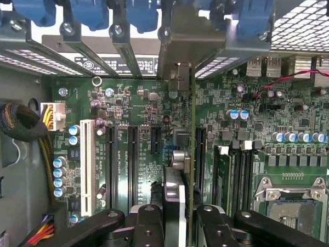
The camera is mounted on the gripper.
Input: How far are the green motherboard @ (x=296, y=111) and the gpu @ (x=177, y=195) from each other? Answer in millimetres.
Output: Approximately 156 millimetres.
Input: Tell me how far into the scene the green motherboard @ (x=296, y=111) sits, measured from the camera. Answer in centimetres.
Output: 20.5 centimetres.
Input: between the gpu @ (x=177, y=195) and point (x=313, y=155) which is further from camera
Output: That's point (x=313, y=155).
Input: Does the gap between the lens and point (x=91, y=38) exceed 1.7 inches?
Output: yes
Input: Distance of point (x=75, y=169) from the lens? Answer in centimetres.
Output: It's about 20.0 centimetres away.
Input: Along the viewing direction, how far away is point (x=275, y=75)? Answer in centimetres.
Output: That's 18.7 centimetres.
